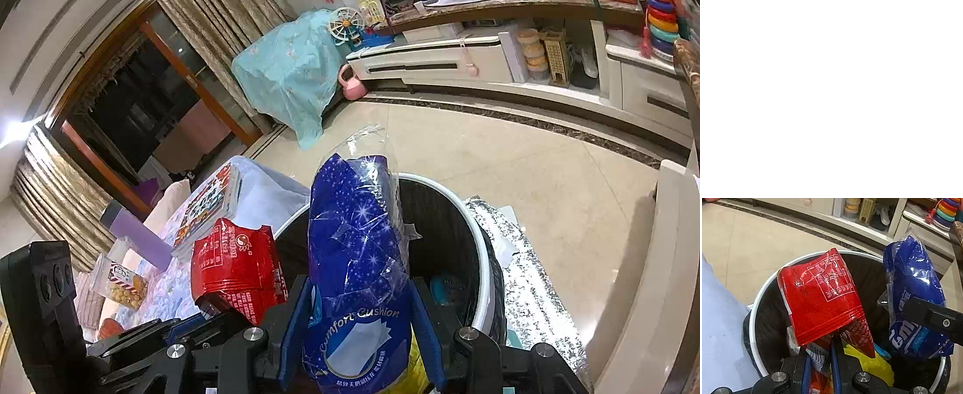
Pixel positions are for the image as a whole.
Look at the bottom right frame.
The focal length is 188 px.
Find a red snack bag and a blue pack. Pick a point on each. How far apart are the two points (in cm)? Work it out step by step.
Red snack bag: pixel (822, 300), depth ≈ 9.5 cm
Blue pack: pixel (914, 292), depth ≈ 10.8 cm
Gap across the image ≈ 5.9 cm
Depth gap = 10.8 - 9.5 = 1.3 cm
Straight-line distance = sqrt(gap across the image^2 + depth gap^2) = sqrt(5.9^2 + 1.3^2) = 6.0 cm
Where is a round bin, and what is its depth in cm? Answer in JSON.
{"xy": [764, 294], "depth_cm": 17.8}
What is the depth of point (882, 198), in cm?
105.8
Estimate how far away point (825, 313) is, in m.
0.094
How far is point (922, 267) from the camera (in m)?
0.111
